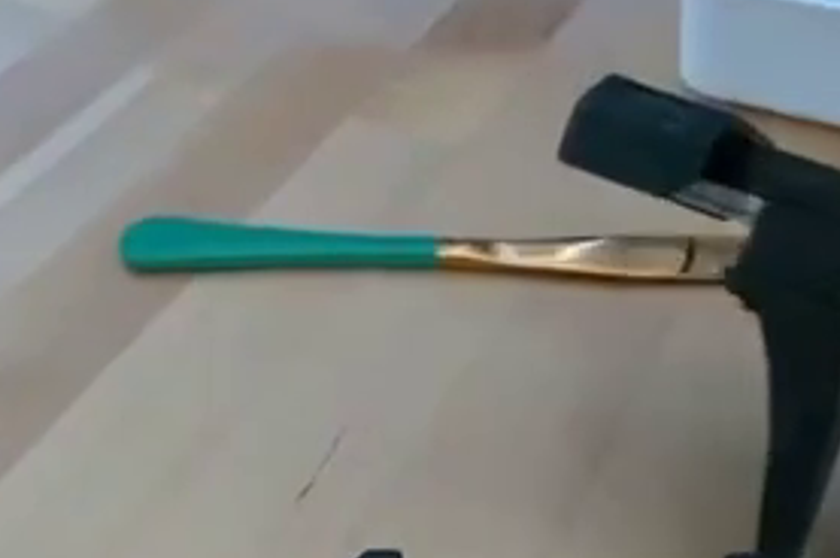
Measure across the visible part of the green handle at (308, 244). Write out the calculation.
True size: about 10.0 cm
Edge pixels: (122, 244), (438, 244)
Size in pixels = 438 - 122 = 316 px
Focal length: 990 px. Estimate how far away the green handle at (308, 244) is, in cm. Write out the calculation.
Depth = focal length * true size / size in pixels = 990 * 10.0 / 316 = 31.3 cm
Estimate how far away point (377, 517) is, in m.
0.246
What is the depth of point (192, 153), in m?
0.347
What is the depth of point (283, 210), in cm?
32.4
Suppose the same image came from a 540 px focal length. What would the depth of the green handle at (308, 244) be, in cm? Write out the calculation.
Depth = focal length * true size / size in pixels = 540 * 10.0 / 316 = 17.1 cm
